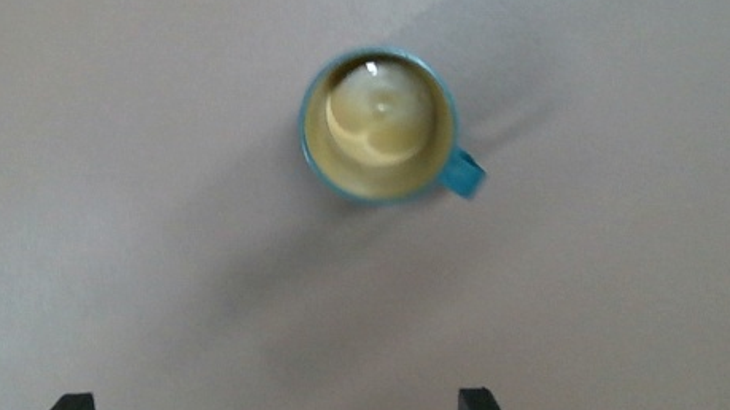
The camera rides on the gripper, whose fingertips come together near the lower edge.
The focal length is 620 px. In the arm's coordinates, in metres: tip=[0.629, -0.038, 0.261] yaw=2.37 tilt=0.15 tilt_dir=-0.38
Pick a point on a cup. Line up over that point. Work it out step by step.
Cup: at (377, 126)
Where the gripper would land: (354, 194)
Error right in the picture ≈ 0.016 m
Error up in the picture ≈ 0.047 m
Picture right, in the arm's axes = (cos(yaw), sin(yaw)) = (cos(2.37), sin(2.37)) = (-0.717, 0.697)
Picture up, in the arm's axes = (-sin(yaw), cos(yaw)) = (-0.697, -0.717)
Move = error right * picture right + error up * picture up = 0.016 * (-0.717, 0.697) + 0.047 * (-0.697, -0.717) = (-0.044, -0.023) m
Target = tip + move = (0.629, -0.038) + (-0.044, -0.023) = (0.585, -0.061) m
Length of the move = sqrt((-0.044)^2 + (-0.023)^2) = 0.050 m
Lined up before moving (within 0.02 m)? 0.050 >= 0.02, so no
